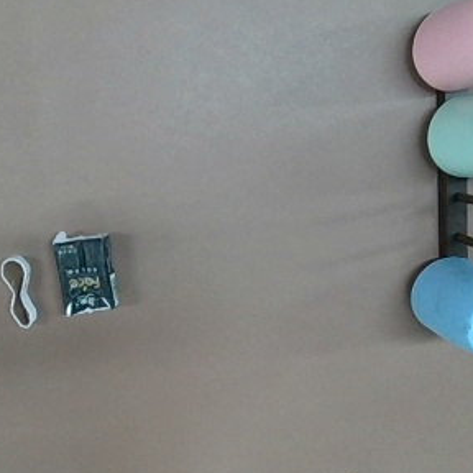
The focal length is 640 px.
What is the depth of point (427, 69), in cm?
57.3
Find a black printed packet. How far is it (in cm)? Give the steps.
Pixel: (84, 257)
Endpoints: (80, 237), (93, 313)
Size in pixels = √((93 - 80)² + (313 - 237)²) = 77 px
Real size ≈ 7.5 cm
Distance = focal length × real size / size in pixels = 640 × 7.5 / 77 = 62.3 cm
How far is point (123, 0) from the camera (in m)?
0.59
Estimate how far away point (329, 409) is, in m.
0.67
